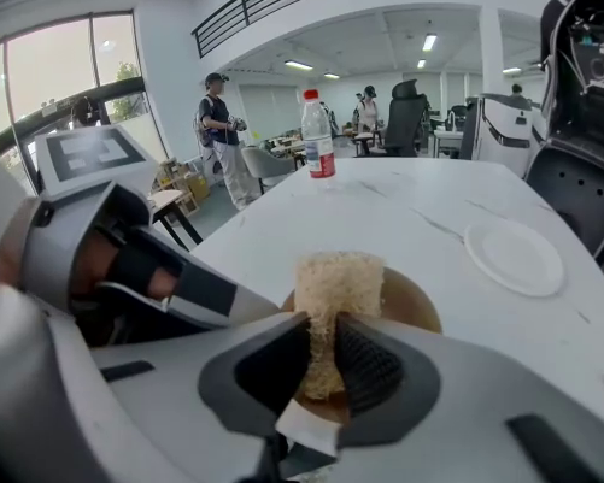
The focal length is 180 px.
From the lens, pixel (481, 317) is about 0.123 m away.
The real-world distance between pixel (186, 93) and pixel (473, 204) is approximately 4.819 m.
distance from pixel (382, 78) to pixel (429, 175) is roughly 6.303 m
